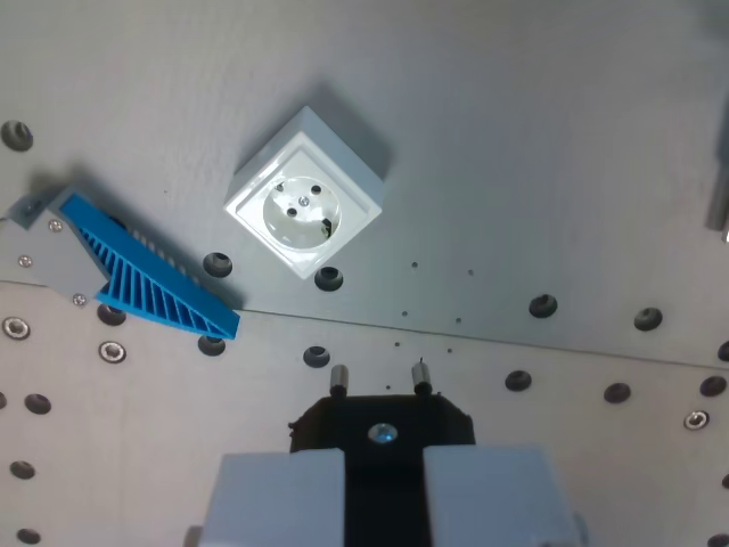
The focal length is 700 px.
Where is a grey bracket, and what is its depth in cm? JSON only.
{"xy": [43, 251], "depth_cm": 38.2}
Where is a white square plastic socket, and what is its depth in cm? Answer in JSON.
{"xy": [304, 196], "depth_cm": 37.4}
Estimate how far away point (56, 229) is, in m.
0.375
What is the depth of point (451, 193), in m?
0.411
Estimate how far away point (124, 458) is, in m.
0.511
